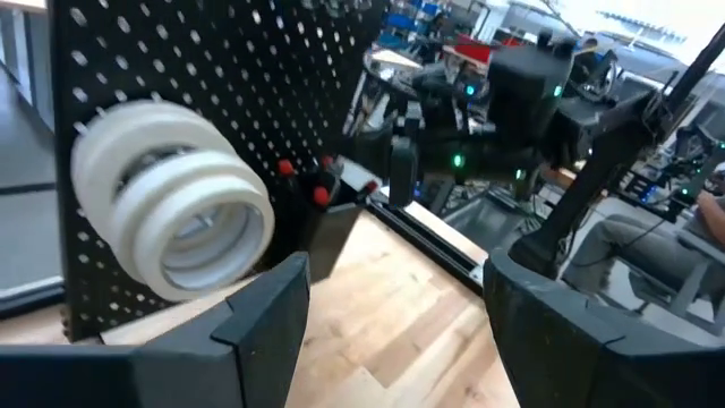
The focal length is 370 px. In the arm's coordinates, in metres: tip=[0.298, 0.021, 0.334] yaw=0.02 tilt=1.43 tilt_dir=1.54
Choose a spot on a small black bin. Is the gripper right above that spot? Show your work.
Small black bin: pixel (341, 231)
Spot straight below the gripper: below the image
Offset right in the image ≈ 0.025 m
Offset up in the image ≈ 0.293 m
Image right, in the arm's axes = (cos(yaw), sin(yaw)) = (cos(0.02), sin(0.02)) = (1.000, 0.020)
Image up, in the arm's axes = (-sin(yaw), cos(yaw)) = (-0.020, 1.000)
Move = offset right · image right + offset up · image up = 0.025 · (1.000, 0.020) + 0.293 · (-0.020, 1.000) = (0.019, 0.293) m
Target = tip + move = (0.298, 0.021) + (0.019, 0.293) = (0.317, 0.314) m
Distance to move = √(0.019² + 0.293²) = 0.294 m
Lined up (within 0.02 m)? 0.294 ≥ 0.02, so no
